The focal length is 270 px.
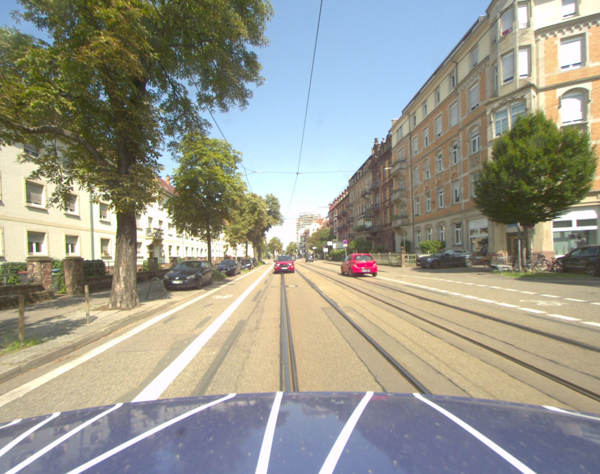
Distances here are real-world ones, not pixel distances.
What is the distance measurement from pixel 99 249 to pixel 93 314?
17408 millimetres

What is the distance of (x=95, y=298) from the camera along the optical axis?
1040 centimetres

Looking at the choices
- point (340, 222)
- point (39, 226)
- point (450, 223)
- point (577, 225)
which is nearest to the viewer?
point (39, 226)

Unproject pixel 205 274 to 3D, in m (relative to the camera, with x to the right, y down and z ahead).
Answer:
(-5.20, 2.06, 13.99)

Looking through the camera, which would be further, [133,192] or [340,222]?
[340,222]

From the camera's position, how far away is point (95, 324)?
20.1 feet

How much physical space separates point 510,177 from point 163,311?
18.3 m

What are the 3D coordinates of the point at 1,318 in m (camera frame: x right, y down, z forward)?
(-8.73, 2.36, 6.96)

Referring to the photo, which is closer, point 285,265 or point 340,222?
point 285,265

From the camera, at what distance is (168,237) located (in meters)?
34.2

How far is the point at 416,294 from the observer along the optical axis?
33.3ft

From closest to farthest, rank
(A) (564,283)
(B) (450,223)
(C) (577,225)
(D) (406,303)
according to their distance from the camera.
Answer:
(D) (406,303)
(A) (564,283)
(C) (577,225)
(B) (450,223)

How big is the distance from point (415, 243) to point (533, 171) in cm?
2081

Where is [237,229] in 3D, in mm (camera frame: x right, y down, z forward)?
(-6825, -798, 28375)

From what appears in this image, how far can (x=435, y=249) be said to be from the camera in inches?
1009

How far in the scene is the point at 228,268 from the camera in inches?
889

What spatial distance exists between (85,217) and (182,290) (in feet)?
42.1

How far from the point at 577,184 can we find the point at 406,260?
17085 mm

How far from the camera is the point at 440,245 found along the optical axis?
25606mm

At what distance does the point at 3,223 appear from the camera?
43.4 ft

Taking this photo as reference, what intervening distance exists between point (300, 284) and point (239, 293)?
12.1 feet

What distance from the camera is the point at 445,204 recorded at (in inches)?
1151

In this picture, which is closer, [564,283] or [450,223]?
[564,283]
